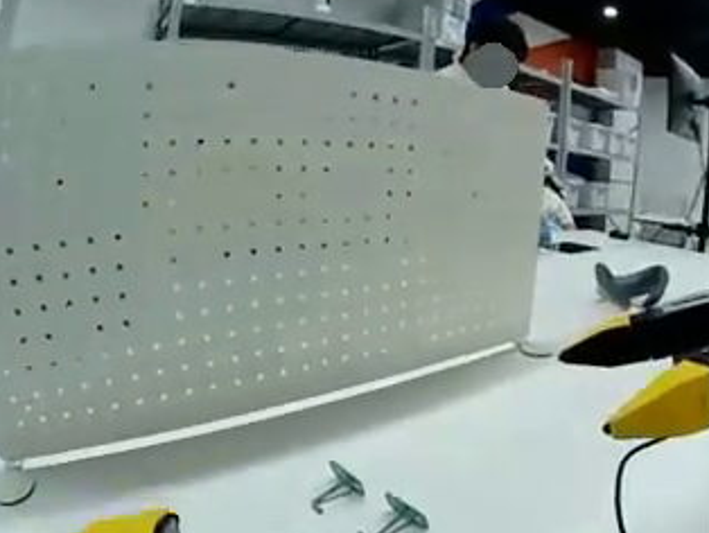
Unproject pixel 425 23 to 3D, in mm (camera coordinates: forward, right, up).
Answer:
(2605, 375, 1474)

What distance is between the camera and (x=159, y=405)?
425 millimetres

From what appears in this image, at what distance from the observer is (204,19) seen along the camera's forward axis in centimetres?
214.8

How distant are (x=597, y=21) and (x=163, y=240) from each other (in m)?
5.078

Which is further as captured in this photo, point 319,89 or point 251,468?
point 319,89

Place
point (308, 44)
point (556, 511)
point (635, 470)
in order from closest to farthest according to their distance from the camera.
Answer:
point (556, 511) → point (635, 470) → point (308, 44)

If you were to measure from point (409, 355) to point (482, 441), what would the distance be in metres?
0.164

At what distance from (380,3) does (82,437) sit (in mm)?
3425

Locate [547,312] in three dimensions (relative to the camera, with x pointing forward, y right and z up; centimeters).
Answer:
(84.6, 36.3, -8.7)

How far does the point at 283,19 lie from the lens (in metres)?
2.309

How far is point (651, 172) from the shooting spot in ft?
14.365

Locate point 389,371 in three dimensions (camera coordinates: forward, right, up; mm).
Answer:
(567, 41, -127)

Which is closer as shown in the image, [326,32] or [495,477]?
[495,477]

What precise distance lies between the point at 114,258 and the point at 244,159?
14.8cm

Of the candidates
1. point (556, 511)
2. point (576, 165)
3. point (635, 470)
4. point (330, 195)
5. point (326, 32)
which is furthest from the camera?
point (576, 165)

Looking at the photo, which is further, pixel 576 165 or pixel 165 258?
pixel 576 165

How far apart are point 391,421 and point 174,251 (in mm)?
276

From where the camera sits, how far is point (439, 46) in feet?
9.091

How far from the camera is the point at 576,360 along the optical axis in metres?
0.233

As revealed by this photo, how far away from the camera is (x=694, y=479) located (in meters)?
0.328

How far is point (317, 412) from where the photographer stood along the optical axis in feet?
1.642

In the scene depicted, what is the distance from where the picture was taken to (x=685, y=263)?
138.7 centimetres

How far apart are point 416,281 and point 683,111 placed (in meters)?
1.909
